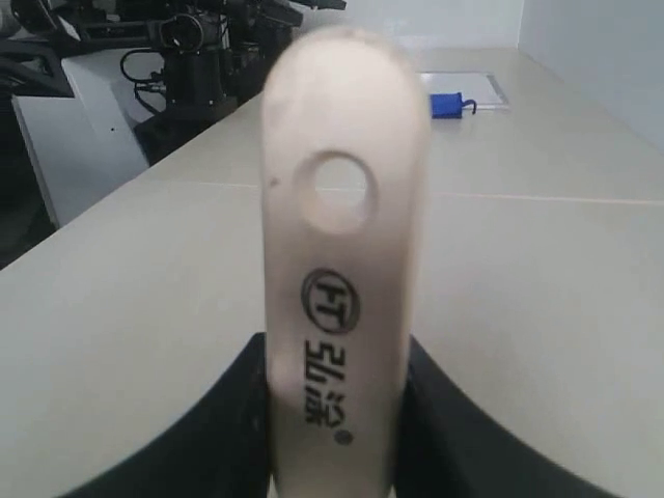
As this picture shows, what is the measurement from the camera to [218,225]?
0.547 m

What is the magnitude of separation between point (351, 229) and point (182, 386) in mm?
291

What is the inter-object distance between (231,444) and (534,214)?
54.0 cm

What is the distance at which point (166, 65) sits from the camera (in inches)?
40.46

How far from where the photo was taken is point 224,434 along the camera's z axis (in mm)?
76

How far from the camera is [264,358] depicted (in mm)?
100

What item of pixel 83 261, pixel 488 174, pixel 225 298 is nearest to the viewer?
pixel 225 298

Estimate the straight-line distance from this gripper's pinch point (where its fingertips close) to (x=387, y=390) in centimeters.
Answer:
3.6

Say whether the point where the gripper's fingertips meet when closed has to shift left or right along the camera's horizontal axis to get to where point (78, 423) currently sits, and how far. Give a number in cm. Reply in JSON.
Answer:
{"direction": "left", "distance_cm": 15.0}

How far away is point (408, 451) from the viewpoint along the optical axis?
93mm

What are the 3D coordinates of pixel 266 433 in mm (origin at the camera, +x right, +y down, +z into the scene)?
(-12, 39, 97)

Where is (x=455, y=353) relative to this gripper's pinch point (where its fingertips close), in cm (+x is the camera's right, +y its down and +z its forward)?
(8.6, 5.2, 23.4)

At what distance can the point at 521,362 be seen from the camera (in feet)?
1.132

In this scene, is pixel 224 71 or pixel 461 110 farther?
pixel 224 71

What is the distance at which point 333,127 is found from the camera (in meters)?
0.071

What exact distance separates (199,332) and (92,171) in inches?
40.57

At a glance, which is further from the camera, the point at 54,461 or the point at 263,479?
the point at 54,461

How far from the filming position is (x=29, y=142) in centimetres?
123.5

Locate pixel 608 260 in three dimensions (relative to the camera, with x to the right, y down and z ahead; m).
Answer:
(0.250, 0.029, 0.463)

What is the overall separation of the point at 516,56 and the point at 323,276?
1.665 meters

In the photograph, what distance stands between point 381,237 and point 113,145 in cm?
129.1

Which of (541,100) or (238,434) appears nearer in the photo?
(238,434)

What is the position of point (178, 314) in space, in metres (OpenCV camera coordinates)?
(-0.118, 0.067, 0.402)

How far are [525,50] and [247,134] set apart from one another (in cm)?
106.0

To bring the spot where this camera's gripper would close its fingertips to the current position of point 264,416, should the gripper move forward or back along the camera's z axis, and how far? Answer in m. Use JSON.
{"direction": "back", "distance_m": 0.026}

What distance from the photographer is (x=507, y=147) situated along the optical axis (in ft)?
2.517

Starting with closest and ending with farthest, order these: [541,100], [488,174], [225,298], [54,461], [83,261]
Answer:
[54,461] → [225,298] → [83,261] → [488,174] → [541,100]
